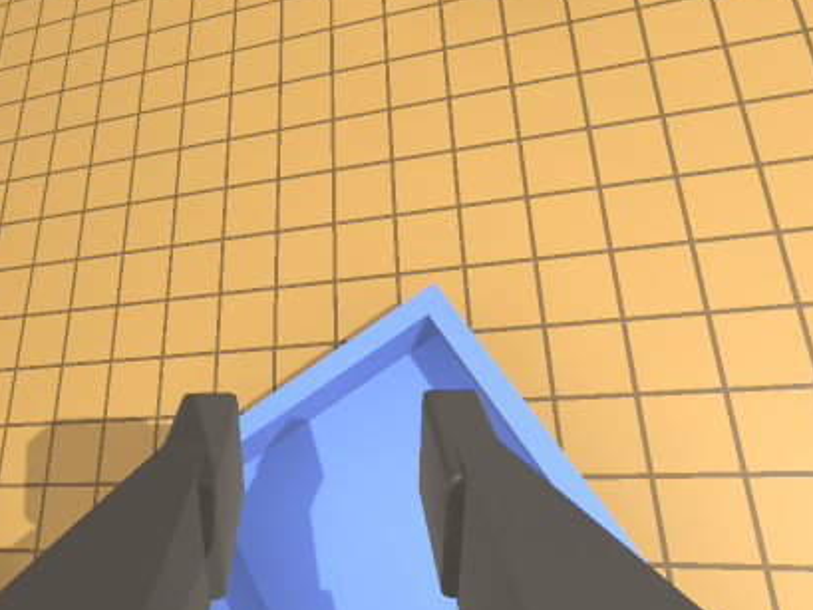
planar end effector move to the spot at (573, 185)	right: 79 millimeters and up: 23 millimeters
left/right shift for the tray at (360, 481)	right: 10 millimeters
fingers-to-tray vertical offset, gripper frame	down: 58 millimeters
the tray along-axis distance ahead of gripper	64 millimeters
